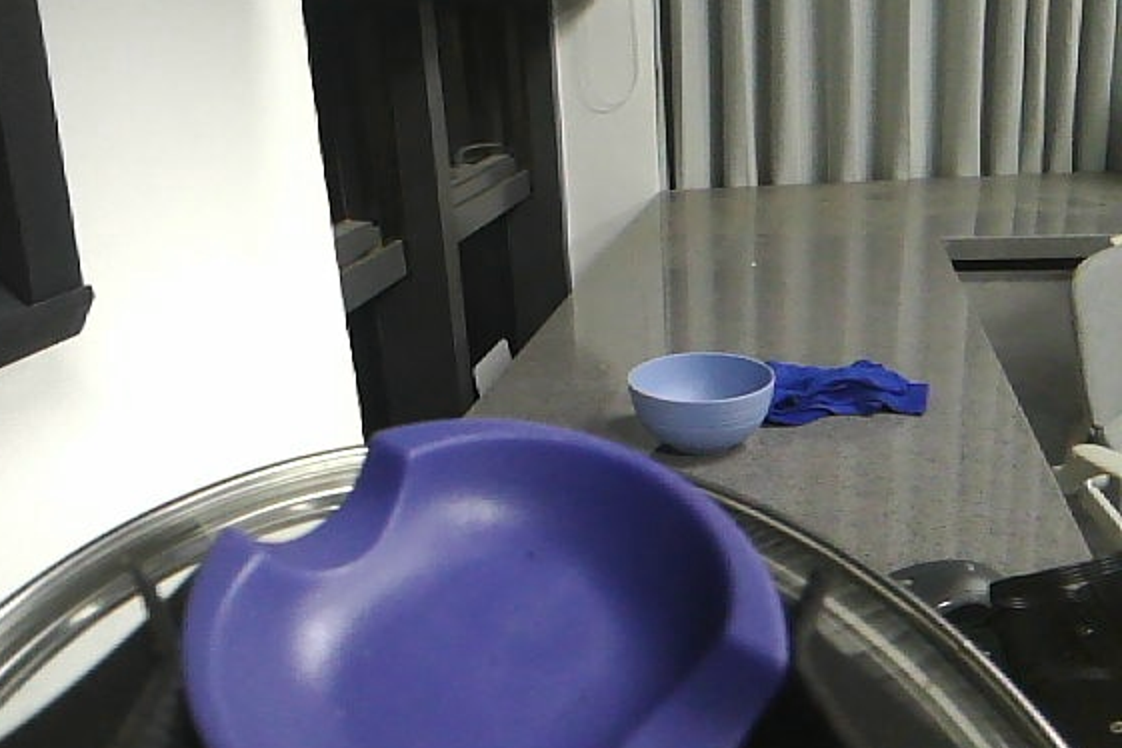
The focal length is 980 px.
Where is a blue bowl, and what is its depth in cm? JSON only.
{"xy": [701, 401], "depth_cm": 103.0}
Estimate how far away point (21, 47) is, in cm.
41.6
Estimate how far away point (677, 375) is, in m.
1.038
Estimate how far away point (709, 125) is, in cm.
251.7
